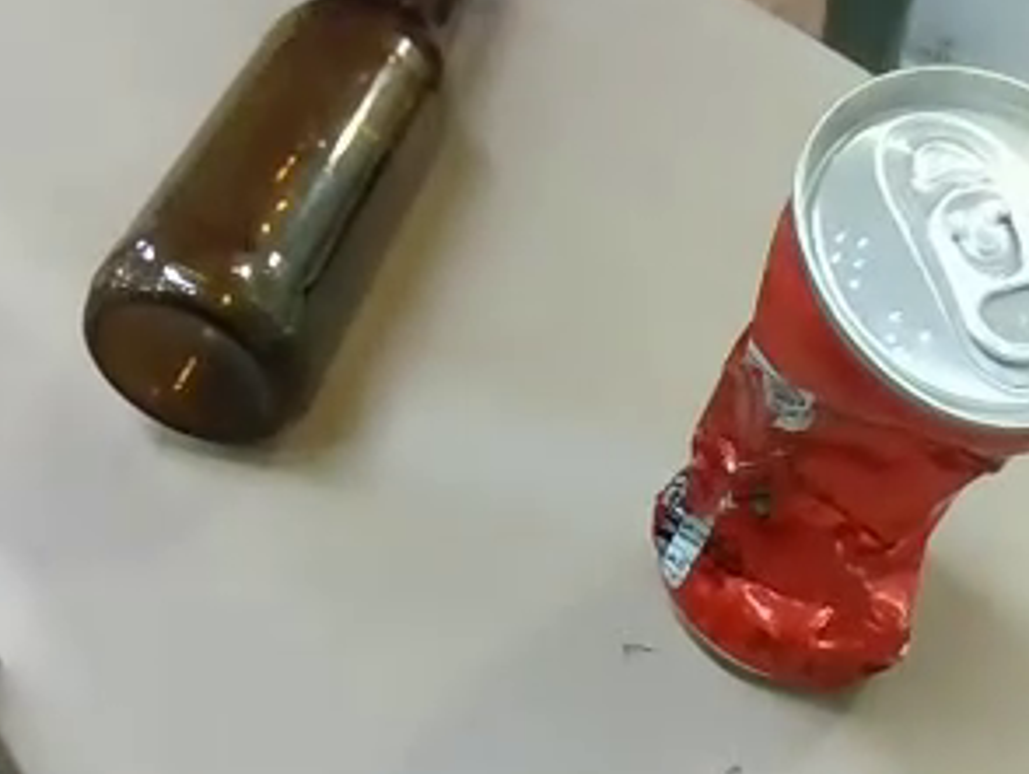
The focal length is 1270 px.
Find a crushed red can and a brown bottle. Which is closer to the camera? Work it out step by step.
Crushed red can: at (967, 281), depth ≈ 14.5 cm
Brown bottle: at (222, 306), depth ≈ 25.0 cm
Depths: 14.5 < 25.0
Answer: crushed red can
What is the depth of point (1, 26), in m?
0.405
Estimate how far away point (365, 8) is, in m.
0.306
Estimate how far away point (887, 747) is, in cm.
23.6
